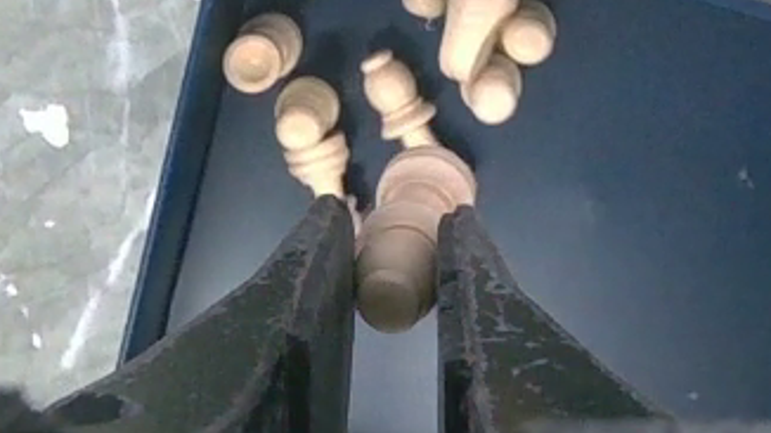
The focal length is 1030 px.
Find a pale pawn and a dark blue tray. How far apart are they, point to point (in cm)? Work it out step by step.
Pale pawn: pixel (386, 76), depth ~ 25.5 cm
Dark blue tray: pixel (769, 181), depth ~ 27.0 cm
Difference in the image plane ~ 10.4 cm
Depth difference = 27.0 - 25.5 = 1.5 cm
Total distance = sqrt(difference in the image plane**2 + depth difference**2) = sqrt(10.4**2 + 1.5**2) = 10.5 cm
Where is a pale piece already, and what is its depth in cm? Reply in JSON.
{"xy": [261, 53], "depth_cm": 23.4}
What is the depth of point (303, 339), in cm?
9.1
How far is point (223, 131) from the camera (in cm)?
26.7
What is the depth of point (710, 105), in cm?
26.6
